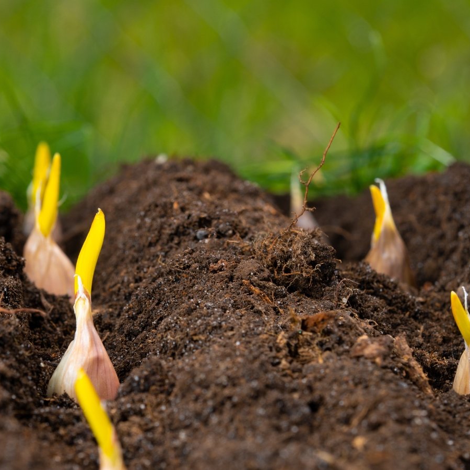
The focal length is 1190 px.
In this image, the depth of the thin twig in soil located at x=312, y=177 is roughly 42.8 cm.
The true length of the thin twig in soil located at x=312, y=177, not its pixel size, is 4.2 cm.
